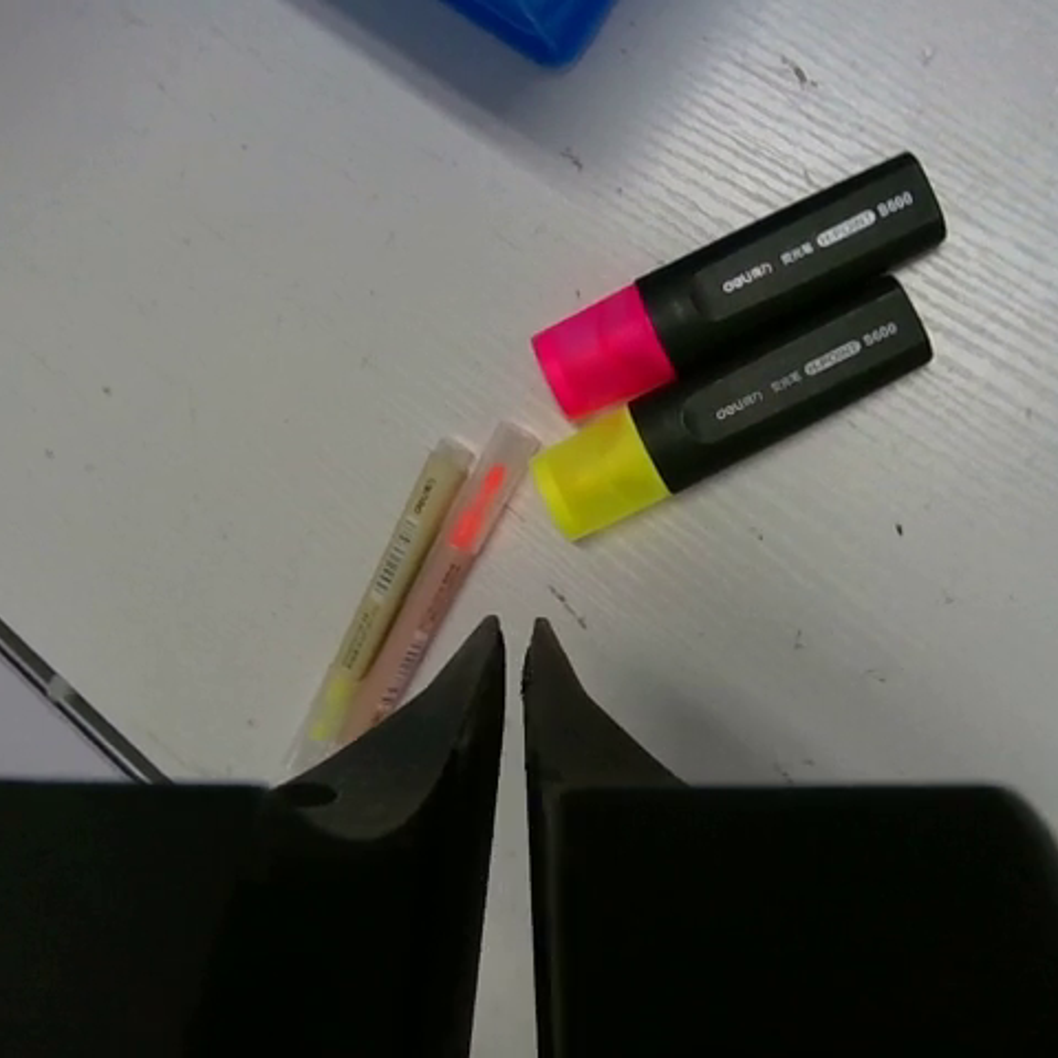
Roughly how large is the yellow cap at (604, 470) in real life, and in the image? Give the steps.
Physical size ~ 3.0 cm
Endpoints: (544, 501), (645, 451)
Apparent size = sqrt((645 - 544)**2 + (501 - 451)**2) = 113 px
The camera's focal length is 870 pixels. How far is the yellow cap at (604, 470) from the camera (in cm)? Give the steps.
Distance from the camera = focal length * physical size / apparent size = 870 * 3.0 / 113 = 23.1 cm
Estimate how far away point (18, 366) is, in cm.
30.6
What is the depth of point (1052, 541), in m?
0.21
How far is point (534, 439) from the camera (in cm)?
24.9
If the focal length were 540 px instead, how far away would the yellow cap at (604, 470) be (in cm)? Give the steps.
Distance from the camera = focal length * physical size / apparent size = 540 * 3.0 / 113 = 14.3 cm
